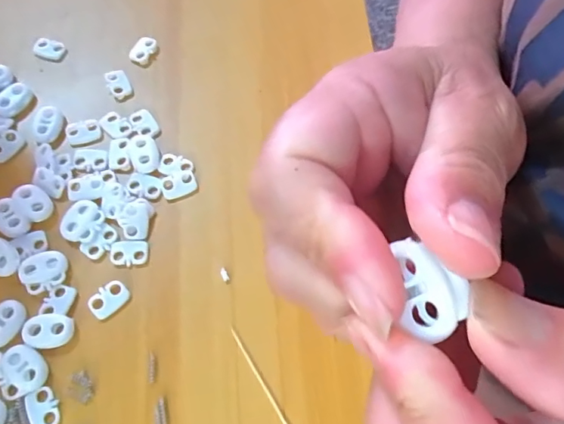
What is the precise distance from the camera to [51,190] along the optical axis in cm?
25.8

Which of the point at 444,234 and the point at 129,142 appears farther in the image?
the point at 129,142

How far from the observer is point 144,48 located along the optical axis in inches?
11.66

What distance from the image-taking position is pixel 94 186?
257 millimetres

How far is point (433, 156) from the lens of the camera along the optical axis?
0.380 feet

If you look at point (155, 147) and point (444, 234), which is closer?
point (444, 234)

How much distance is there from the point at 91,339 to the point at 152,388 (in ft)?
0.123

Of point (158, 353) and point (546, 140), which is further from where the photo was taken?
point (158, 353)

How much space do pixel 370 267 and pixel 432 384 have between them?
0.025m

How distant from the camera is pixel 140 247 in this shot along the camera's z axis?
248mm

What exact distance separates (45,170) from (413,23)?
0.637ft

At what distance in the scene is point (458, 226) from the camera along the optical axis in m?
0.095

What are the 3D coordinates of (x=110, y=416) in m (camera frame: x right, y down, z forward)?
(-0.075, 0.089, 0.217)

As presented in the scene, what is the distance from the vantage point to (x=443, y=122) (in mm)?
128

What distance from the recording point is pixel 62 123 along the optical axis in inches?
10.83

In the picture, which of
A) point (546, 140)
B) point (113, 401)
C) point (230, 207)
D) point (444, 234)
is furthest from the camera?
point (230, 207)

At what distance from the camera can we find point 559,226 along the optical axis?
163 millimetres

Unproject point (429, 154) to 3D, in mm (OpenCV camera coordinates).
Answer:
(35, -13, 117)

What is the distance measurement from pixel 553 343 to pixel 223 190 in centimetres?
18.9

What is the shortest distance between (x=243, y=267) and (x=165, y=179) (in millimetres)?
64

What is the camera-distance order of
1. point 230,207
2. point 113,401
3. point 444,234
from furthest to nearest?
point 230,207, point 113,401, point 444,234

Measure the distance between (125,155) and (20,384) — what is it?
12.1cm

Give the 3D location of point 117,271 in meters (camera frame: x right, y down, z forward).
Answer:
(-0.081, 0.029, 0.243)
